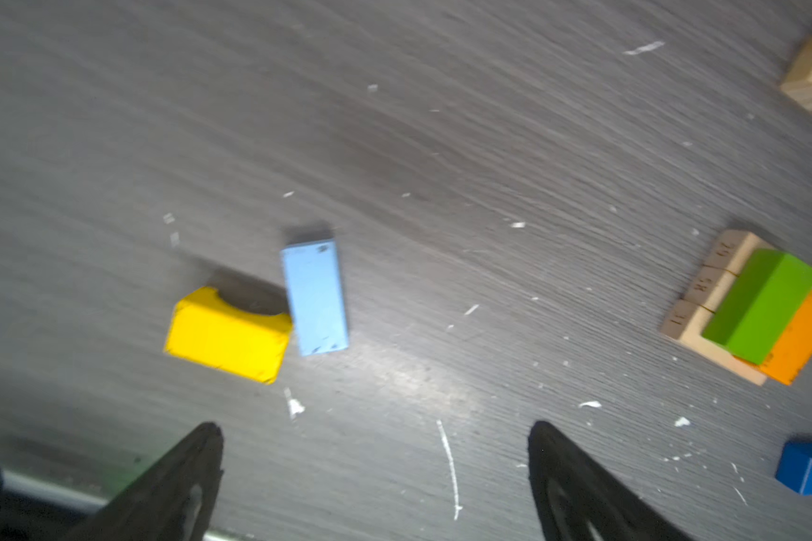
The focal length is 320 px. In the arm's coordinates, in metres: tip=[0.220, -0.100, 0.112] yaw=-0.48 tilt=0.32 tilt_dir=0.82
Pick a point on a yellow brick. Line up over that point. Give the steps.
Yellow brick: pixel (227, 333)
Spot straight below the gripper: (350, 321)
Gap right in the picture: about -0.065 m
Gap up in the picture: about 0.006 m (measured parallel to the ground, though from here the point appears below the landing spot)
Picture right, in the arm's axes = (cos(yaw), sin(yaw)) = (cos(-0.48), sin(-0.48)) = (0.887, -0.462)
Picture up, in the arm's axes = (-sin(yaw), cos(yaw)) = (0.462, 0.887)
Move = gap right * picture right + gap up * picture up = -0.065 * (0.887, -0.462) + 0.006 * (0.462, 0.887) = (-0.055, 0.035) m
Target = tip + move = (0.220, -0.100) + (-0.055, 0.035) = (0.165, -0.065) m
Length of the move = sqrt((-0.055)^2 + 0.035^2) = 0.065 m
Lined up before moving (within 0.02 m)? 0.065 >= 0.02, so no
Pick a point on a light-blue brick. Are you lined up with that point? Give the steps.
Light-blue brick: pixel (316, 297)
Spot straight below the gripper: (350, 321)
Gap right in the picture: about -0.020 m
Gap up in the picture: about 0.019 m
Picture right, in the arm's axes = (cos(yaw), sin(yaw)) = (cos(-0.48), sin(-0.48)) = (0.887, -0.462)
Picture up, in the arm's axes = (-sin(yaw), cos(yaw)) = (0.462, 0.887)
Move = gap right * picture right + gap up * picture up = -0.020 * (0.887, -0.462) + 0.019 * (0.462, 0.887) = (-0.009, 0.026) m
Target = tip + move = (0.220, -0.100) + (-0.009, 0.026) = (0.211, -0.074) m
Length of the move = sqrt((-0.009)^2 + 0.026^2) = 0.028 m
Lined up (within 0.02 m)? 0.028 >= 0.02, so no
